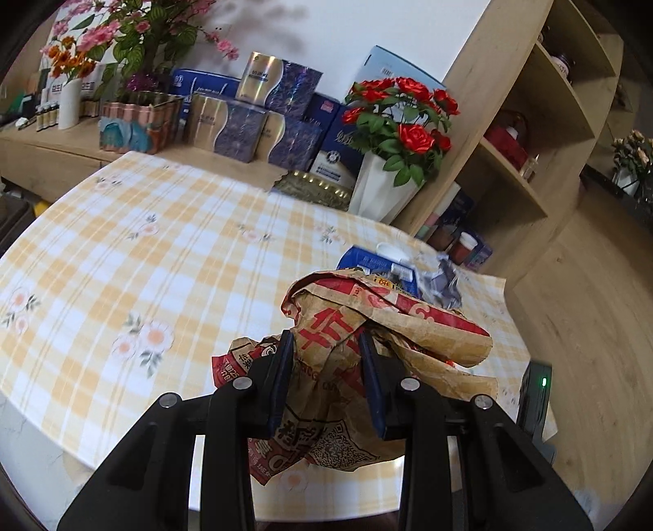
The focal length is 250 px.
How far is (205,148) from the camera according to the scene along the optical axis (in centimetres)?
62.9

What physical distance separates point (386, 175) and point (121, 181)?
57.7 cm

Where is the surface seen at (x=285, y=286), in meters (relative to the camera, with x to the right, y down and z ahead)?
(-0.055, 0.021, 0.347)

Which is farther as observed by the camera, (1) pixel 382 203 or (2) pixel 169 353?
(1) pixel 382 203

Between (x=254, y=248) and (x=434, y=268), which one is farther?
(x=434, y=268)

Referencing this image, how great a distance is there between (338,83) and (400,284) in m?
0.740

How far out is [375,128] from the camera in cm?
45.4

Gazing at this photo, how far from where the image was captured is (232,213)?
413mm

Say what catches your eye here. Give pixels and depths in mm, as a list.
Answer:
- crumpled brown paper wrapper [330,367]: 109 mm
- checked tablecloth [123,265]: 241 mm

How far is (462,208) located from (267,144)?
76.7 cm

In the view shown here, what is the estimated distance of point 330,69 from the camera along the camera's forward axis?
64.2 cm

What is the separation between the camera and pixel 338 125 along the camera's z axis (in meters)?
0.689

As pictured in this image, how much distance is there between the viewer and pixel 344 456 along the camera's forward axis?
0.102m

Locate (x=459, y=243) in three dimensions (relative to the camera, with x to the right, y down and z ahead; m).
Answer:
(0.437, -0.090, 0.727)

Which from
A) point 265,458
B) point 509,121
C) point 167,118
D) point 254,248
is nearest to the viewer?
point 265,458

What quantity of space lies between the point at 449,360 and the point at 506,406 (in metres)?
0.443

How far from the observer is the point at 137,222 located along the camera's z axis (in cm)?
29.8

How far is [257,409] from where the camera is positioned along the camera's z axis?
6.8 cm
